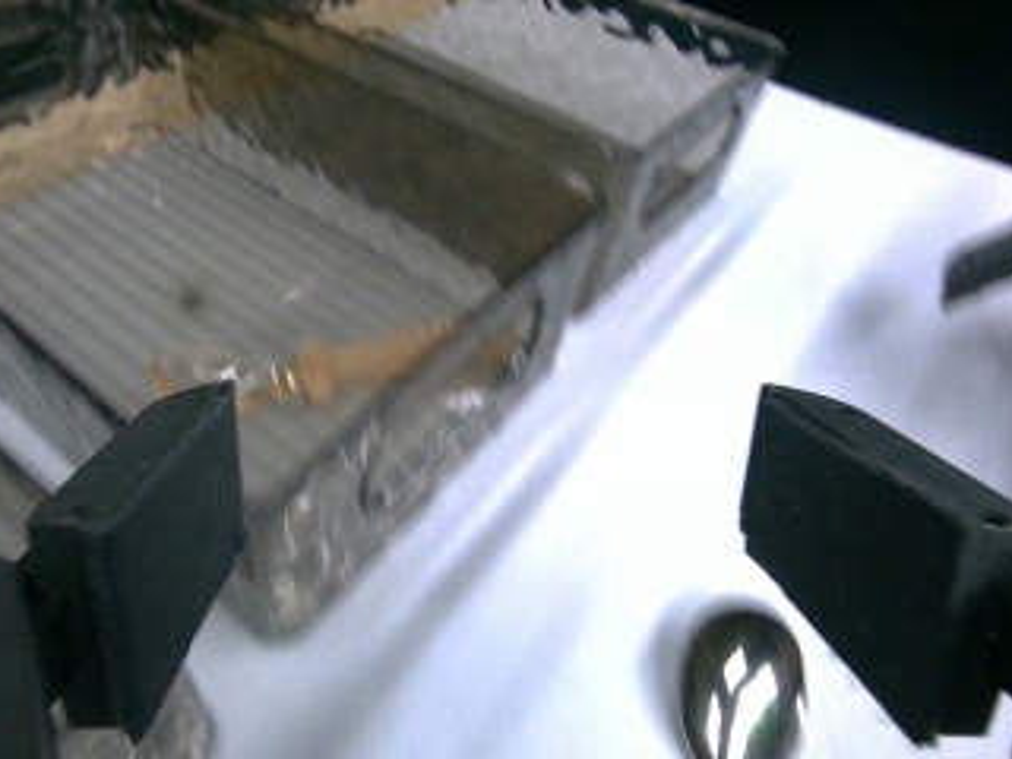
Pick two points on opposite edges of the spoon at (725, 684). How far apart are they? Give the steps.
True size ≈ 3.4 cm
Endpoints: (681, 684), (804, 684)
Size in the image = 804 − 681 = 123 px
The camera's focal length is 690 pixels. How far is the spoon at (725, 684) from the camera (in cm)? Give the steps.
Distance from the camera = focal length × true size ÷ size in the image = 690 × 3.4 ÷ 123 = 19.1 cm
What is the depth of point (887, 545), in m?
0.071
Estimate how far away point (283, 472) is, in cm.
22.9
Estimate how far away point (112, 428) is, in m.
0.148
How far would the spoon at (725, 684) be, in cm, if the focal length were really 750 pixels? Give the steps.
Distance from the camera = focal length × true size ÷ size in the image = 750 × 3.4 ÷ 123 = 20.7 cm
